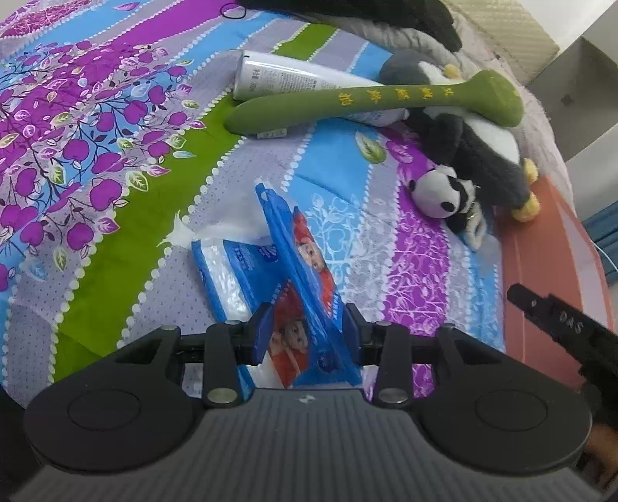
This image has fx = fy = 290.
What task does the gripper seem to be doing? Picking up a plastic packet
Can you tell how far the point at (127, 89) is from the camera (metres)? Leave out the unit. 0.207
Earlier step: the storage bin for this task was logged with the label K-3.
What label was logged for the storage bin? The storage bin was logged with the label K-3.
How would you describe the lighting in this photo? Dim, soft indoor light
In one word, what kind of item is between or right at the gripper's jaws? Packet
